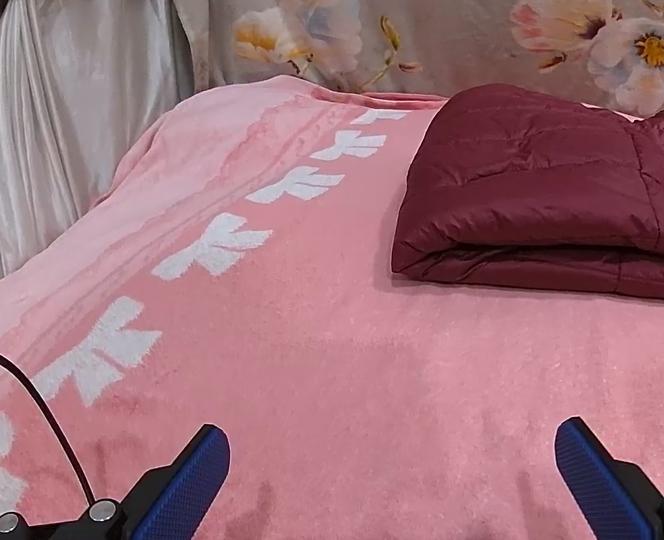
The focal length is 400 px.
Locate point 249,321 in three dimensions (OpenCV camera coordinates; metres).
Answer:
(-0.055, 0.033, 0.258)

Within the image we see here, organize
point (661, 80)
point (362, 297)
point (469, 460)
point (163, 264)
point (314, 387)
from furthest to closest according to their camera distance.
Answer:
1. point (661, 80)
2. point (163, 264)
3. point (362, 297)
4. point (314, 387)
5. point (469, 460)

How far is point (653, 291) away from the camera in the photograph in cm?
19.4

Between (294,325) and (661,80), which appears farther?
(661,80)

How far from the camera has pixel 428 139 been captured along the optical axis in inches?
13.11

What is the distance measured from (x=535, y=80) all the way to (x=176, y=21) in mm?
707

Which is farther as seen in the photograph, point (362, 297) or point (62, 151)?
point (62, 151)

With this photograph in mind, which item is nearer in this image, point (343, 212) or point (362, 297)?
point (362, 297)

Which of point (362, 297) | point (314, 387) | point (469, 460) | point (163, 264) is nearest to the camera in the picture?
point (469, 460)

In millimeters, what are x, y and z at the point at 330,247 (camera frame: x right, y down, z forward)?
(-1, -19, 327)

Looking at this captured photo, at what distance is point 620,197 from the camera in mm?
196

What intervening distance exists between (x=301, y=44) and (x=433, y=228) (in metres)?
0.659

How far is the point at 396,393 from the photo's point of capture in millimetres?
186

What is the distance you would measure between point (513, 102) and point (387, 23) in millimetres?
426

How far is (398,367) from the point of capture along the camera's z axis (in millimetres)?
200

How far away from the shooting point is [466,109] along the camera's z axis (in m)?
0.342

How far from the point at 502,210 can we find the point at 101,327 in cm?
30.4

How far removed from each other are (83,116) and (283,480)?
2.248 ft

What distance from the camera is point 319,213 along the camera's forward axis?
15.51 inches

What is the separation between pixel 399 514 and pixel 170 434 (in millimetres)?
123

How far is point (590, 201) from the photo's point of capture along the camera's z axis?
0.199m

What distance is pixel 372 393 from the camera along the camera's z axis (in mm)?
188

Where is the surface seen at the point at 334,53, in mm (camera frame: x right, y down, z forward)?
(-9, -428, 711)
